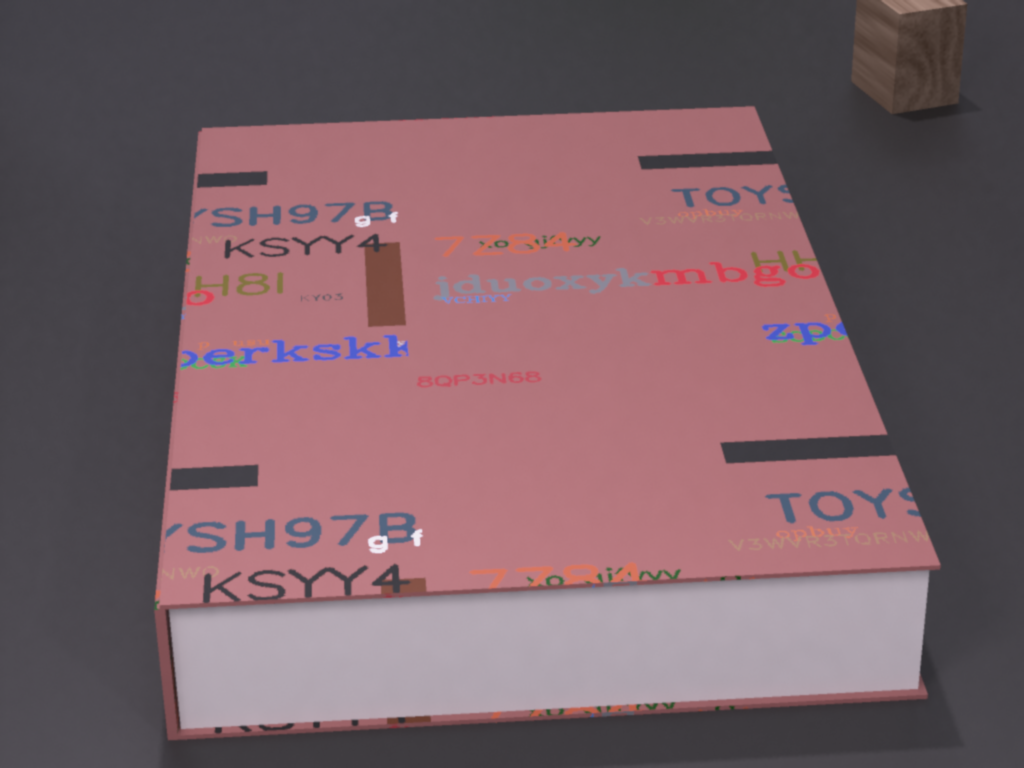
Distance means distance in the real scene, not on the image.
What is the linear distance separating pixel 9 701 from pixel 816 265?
213mm

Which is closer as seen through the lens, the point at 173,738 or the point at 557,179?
the point at 173,738

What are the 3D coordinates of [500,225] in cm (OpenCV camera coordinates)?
(-0.3, -3.9, 58.0)

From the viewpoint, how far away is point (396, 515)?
0.470m

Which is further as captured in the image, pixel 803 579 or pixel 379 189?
pixel 379 189

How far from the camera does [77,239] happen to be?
2.122ft

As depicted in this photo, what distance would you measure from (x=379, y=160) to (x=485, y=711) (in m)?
0.194

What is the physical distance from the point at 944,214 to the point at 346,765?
27.8cm

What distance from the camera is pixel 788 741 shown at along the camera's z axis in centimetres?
45.8

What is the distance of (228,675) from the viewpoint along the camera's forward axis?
45.6cm

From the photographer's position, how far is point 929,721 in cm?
46.3

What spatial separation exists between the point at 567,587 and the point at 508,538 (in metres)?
0.019

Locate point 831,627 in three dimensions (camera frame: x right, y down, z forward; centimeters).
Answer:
(6.2, 4.7, 46.1)

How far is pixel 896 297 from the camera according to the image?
614 mm

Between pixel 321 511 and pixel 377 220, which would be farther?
pixel 377 220

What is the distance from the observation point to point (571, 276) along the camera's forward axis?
55.7cm

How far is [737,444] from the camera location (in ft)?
1.613
